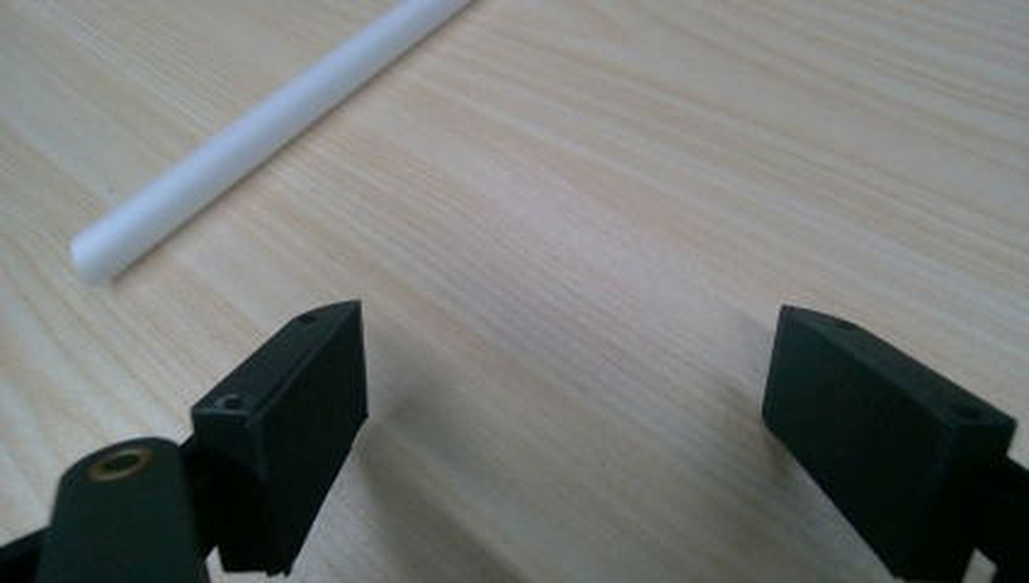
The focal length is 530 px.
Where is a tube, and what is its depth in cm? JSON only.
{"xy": [260, 129], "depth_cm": 13.7}
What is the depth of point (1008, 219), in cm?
12.6
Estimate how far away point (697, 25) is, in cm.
16.4
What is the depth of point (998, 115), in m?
0.142
